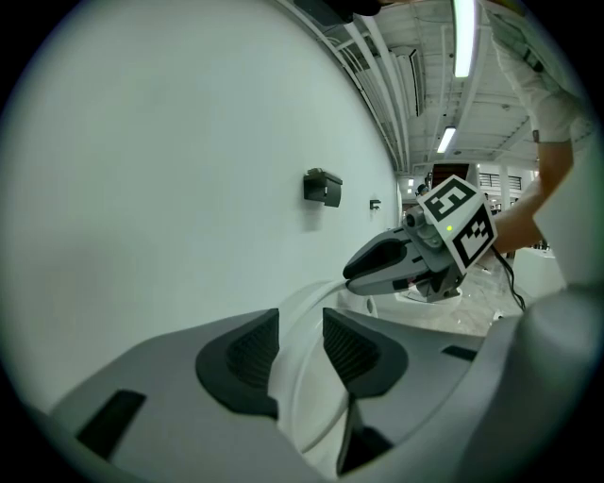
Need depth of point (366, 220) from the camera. Roughly 129.7 cm
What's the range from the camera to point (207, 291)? Roughly 31.1 cm
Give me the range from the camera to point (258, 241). Roughly 42.5 cm
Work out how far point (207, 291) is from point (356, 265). Roughly 35.0 cm
